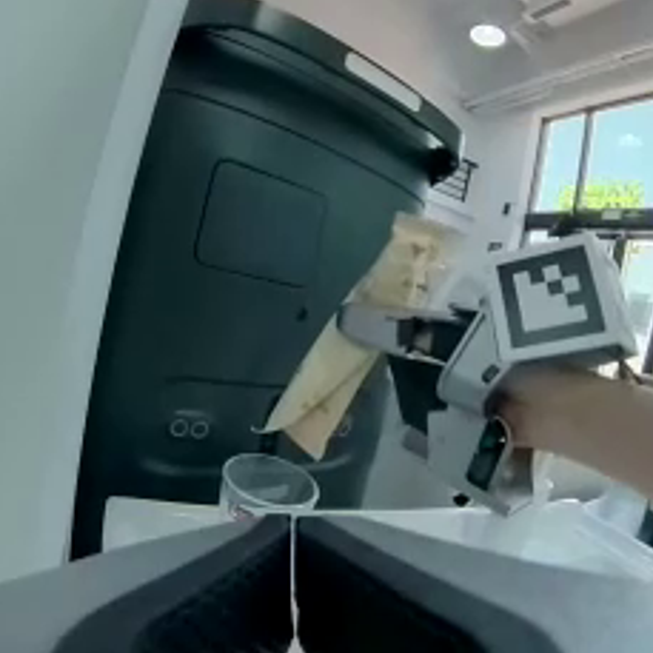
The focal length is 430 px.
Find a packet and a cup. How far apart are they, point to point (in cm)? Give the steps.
Packet: pixel (317, 394), depth ≈ 33.9 cm
Cup: pixel (266, 494), depth ≈ 35.2 cm
Gap in the image plane ≈ 10.0 cm
Depth gap = 35.2 - 33.9 = 1.3 cm
Straight-line distance = sqrt(gap in the image plane^2 + depth gap^2) = sqrt(10.0^2 + 1.3^2) = 10.1 cm
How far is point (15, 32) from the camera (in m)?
0.137
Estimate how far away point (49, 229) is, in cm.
15.6
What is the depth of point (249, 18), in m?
0.398
